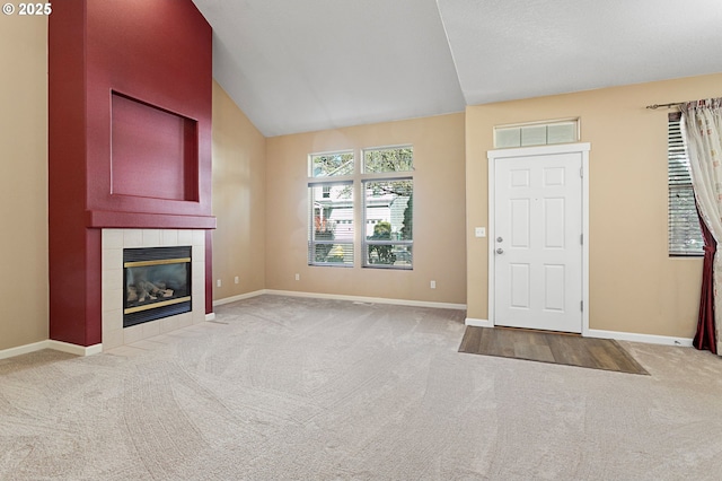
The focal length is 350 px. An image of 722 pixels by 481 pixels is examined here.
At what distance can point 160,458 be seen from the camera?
1.80 metres

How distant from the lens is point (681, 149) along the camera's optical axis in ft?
12.2

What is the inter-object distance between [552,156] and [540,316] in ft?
6.25

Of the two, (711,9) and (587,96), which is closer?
(711,9)

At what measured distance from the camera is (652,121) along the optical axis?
377 cm

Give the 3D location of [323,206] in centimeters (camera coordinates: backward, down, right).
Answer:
(-654, -64, -70)

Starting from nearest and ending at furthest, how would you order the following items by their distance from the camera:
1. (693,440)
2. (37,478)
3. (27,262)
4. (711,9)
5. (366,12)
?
(37,478) → (693,440) → (711,9) → (27,262) → (366,12)

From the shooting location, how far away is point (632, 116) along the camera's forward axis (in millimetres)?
3828

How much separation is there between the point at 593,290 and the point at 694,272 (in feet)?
3.01

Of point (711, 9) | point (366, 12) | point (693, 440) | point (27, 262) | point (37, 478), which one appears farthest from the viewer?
point (366, 12)

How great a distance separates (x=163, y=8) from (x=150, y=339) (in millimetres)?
3827

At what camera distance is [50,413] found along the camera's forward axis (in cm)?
225

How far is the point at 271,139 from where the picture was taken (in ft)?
22.5

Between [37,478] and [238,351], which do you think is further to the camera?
[238,351]

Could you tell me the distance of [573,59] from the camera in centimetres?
344

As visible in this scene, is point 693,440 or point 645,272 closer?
point 693,440

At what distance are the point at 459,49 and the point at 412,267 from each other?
3.31 m

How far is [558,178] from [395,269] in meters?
2.78

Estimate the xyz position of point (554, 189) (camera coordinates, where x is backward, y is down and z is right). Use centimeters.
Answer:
(-412, -60, 227)

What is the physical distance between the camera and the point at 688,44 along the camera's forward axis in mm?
3168

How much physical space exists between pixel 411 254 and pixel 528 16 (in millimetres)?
3636

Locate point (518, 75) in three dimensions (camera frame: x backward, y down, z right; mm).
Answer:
(-3719, -1753, 1670)

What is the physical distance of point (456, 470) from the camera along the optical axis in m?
1.72
